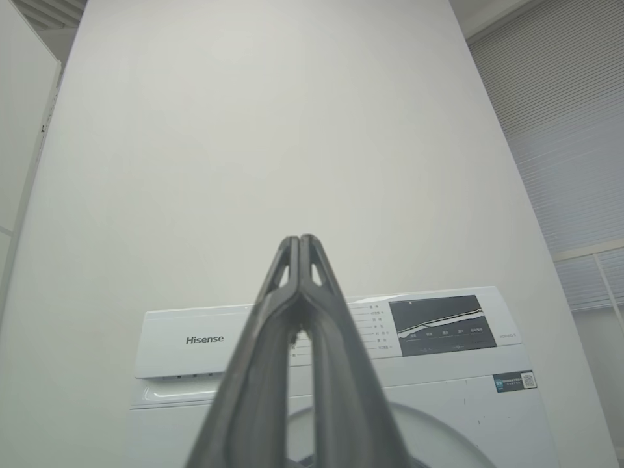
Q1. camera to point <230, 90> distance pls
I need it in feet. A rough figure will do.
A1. Around 4 feet

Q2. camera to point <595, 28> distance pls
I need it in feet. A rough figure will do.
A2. Around 5 feet

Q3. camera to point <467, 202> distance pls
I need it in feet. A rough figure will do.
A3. Around 4 feet

